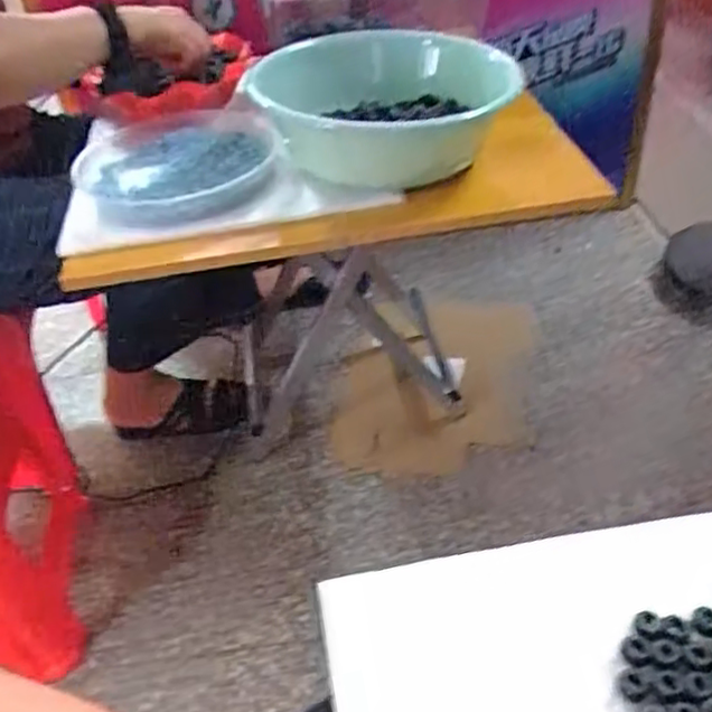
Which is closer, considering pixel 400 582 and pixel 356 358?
pixel 400 582

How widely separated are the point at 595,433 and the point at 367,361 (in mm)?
472

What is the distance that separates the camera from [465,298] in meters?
1.721

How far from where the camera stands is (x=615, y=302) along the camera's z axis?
5.117 ft

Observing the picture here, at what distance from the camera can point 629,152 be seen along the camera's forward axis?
6.088ft

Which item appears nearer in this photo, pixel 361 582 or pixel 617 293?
pixel 361 582

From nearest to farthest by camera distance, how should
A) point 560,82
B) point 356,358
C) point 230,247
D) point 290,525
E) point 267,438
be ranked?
point 230,247
point 290,525
point 267,438
point 356,358
point 560,82

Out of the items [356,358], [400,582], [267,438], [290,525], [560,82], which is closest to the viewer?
[400,582]

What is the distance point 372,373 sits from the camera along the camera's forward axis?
4.681ft

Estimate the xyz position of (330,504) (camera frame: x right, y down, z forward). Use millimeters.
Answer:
(-40, 234, 1153)

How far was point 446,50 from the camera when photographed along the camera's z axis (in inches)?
38.76

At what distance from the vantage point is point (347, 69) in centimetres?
103.8

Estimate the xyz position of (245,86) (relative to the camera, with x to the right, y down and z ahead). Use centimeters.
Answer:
(-15.6, -38.1, 103.1)

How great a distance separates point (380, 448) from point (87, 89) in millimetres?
740

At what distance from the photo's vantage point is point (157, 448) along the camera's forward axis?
1.334 meters

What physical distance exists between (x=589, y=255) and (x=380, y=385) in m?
0.626

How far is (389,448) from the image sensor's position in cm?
129.8

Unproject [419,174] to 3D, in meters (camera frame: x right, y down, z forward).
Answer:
(0.073, -0.210, 0.843)

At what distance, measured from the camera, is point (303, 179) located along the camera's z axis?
902 mm

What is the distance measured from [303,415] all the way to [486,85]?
0.625 m

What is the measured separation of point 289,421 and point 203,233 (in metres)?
0.547

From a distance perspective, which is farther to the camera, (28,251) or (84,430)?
(84,430)

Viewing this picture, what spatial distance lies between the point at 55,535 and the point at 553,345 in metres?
1.001
